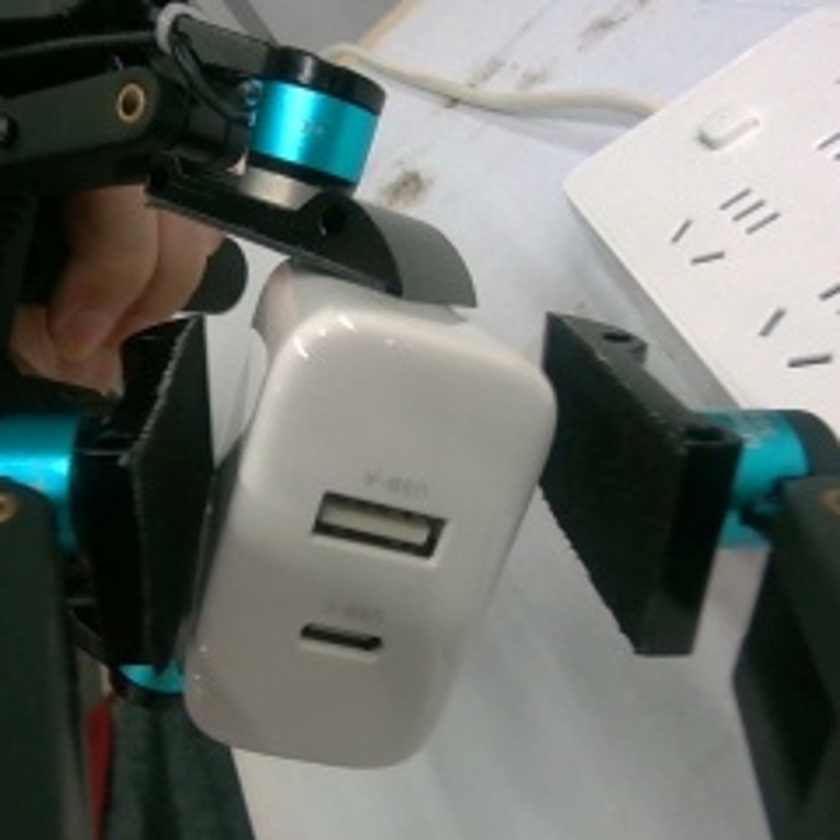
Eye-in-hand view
- Is `depth(the white charger) - depth(the white power strip)` positive or negative?
- Negative.
- In image terms, which way, left or right, should the gripper shift to go from the white charger over to the white power strip?
- Right.
- In Hebrew reading order, which of the white charger or the white power strip would be read last?
- The white charger.
- With fake shallow focus locked on the nearest part of the scene, which of the white power strip or the white charger would look softer?
- The white power strip.
- Picture a shutter sliding down over the image from the top. Which gets covered first: the white charger or the white power strip?
- The white power strip.
- If y grows downward from the top of the photo, does the white charger have a smaller y than the white power strip?
- No.
